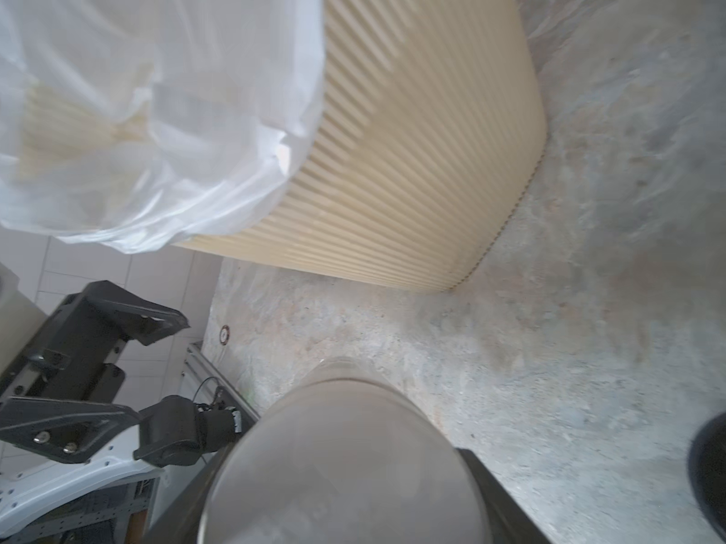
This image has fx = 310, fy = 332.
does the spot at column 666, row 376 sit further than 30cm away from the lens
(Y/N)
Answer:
N
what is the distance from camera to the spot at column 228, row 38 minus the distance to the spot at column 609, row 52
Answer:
-18.7cm
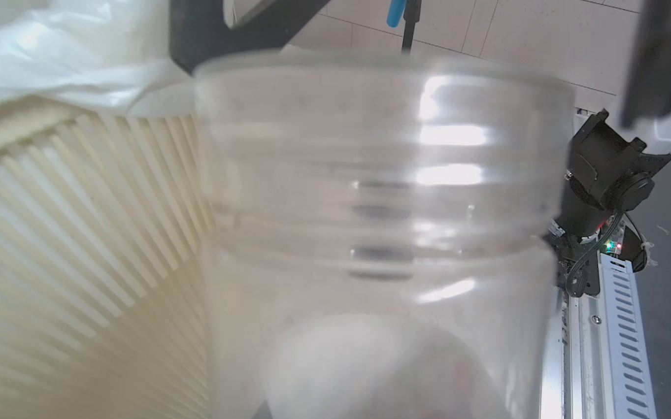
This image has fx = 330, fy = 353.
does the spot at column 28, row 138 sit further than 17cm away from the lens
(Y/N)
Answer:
N
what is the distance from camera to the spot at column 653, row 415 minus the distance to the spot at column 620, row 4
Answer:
-20.3cm
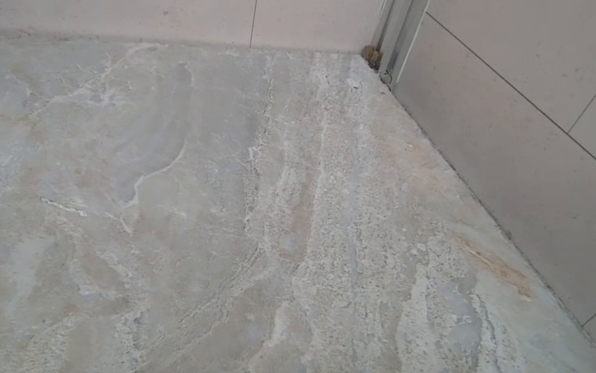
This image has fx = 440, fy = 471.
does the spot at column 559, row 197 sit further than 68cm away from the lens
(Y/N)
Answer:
N
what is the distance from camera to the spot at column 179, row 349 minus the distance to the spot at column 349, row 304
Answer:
-3.9cm
